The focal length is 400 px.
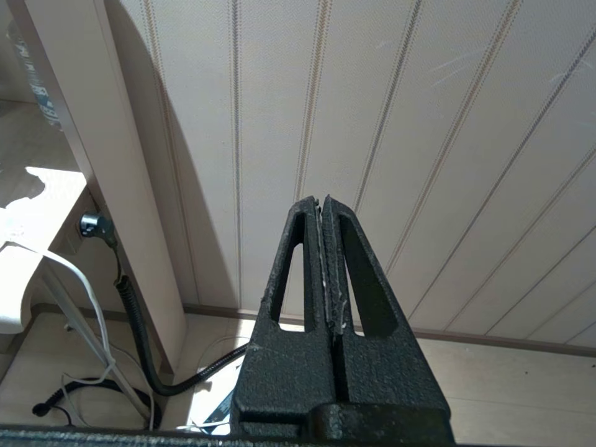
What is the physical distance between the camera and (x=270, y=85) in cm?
66.0

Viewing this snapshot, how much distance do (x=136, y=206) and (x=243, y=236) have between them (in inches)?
11.92

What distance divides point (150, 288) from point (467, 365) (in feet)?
3.121

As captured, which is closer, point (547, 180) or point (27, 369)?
point (547, 180)

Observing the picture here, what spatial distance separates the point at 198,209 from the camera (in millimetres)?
947

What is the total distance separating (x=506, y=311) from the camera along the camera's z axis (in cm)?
105.5

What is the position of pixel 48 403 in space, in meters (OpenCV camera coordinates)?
(-0.783, 0.564, 1.221)

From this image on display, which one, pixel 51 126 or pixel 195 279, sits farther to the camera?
pixel 195 279

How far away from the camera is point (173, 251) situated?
1.086 m

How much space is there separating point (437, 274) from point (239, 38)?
70.2 cm

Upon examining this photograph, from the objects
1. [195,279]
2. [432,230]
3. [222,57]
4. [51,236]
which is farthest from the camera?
[195,279]

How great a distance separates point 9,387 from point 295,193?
1.167 meters

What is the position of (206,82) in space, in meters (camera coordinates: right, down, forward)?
(-0.155, -0.237, 0.672)

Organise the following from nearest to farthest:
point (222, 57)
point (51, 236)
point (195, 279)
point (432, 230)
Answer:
point (51, 236) < point (222, 57) < point (432, 230) < point (195, 279)

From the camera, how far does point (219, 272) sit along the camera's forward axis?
115.8cm

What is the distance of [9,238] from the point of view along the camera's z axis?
1.610ft

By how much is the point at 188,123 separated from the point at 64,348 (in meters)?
1.013

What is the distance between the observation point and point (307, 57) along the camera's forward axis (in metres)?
0.612

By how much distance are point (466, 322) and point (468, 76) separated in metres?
0.762

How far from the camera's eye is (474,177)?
29.08 inches

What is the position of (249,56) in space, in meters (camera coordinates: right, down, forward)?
(-0.076, -0.261, 0.625)

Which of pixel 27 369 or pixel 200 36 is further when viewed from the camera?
pixel 27 369

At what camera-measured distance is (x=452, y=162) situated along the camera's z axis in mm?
719
